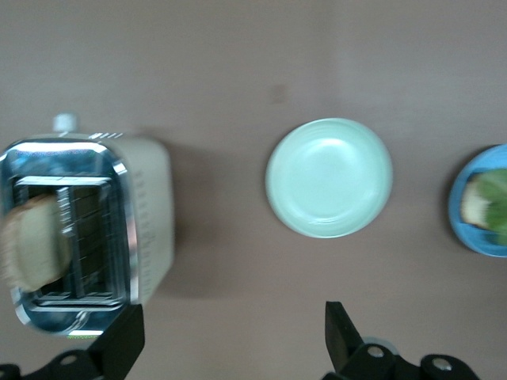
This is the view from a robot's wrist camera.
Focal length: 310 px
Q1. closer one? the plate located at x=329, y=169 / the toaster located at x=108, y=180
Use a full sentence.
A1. Looking at the plate located at x=329, y=169 and the toaster located at x=108, y=180, the camera sits closer to the toaster.

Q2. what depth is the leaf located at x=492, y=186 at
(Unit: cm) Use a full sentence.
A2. The leaf located at x=492, y=186 appears at a camera distance of 49.4 centimeters.

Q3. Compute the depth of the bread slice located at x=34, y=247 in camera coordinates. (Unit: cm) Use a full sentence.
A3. From the lens, the bread slice located at x=34, y=247 is about 33.6 centimeters away.

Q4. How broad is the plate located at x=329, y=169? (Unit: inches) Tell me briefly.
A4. In reality, the plate located at x=329, y=169 is 8.3 inches wide.

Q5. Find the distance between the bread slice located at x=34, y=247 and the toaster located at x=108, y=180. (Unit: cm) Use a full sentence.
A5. The distance separating the bread slice located at x=34, y=247 and the toaster located at x=108, y=180 is roughly 10.9 centimeters.

